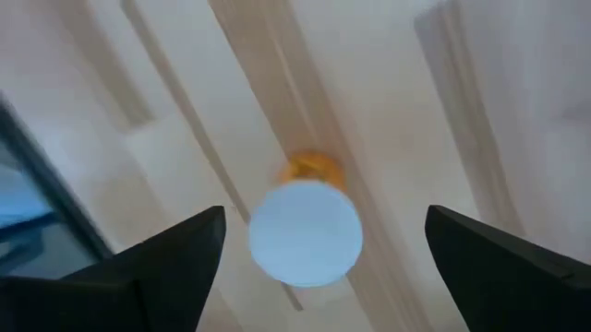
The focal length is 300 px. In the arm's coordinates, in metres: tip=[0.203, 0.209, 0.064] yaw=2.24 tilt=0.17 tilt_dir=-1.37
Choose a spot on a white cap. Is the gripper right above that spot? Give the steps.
White cap: pixel (307, 232)
Where the gripper would land: (330, 210)
Gap right in the picture ≈ -0.009 m
Gap up in the picture ≈ -0.010 m
Picture right, in the arm's axes = (cos(yaw), sin(yaw)) = (cos(2.24), sin(2.24)) = (-0.620, 0.784)
Picture up, in the arm's axes = (-sin(yaw), cos(yaw)) = (-0.784, -0.620)
Move = gap right * picture right + gap up * picture up = -0.009 * (-0.620, 0.784) + (-0.010) * (-0.784, -0.620) = (0.013, -0.001) m
New position = tip + move = (0.203, 0.209) + (0.013, -0.001) = (0.216, 0.208) m
Length of the move = sqrt(0.013^2 + (-0.001)^2) = 0.013 m
Lined up (within 0.02 m)? 0.013 < 0.02, so yes
